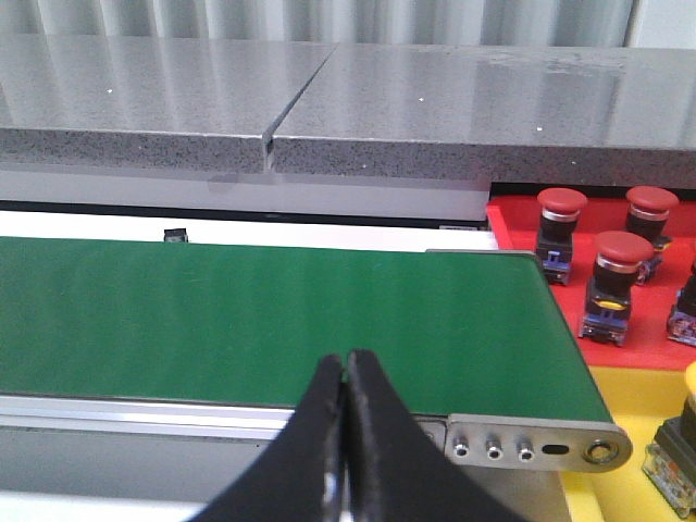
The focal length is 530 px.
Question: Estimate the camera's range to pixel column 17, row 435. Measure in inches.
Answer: 10.4 in

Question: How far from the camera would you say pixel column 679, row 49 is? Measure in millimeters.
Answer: 927 mm

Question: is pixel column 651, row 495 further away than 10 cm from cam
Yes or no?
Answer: yes

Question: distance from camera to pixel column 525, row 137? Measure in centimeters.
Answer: 51.1 cm

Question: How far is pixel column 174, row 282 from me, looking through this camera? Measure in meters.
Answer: 0.338 m

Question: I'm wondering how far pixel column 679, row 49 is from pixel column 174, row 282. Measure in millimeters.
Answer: 972 mm

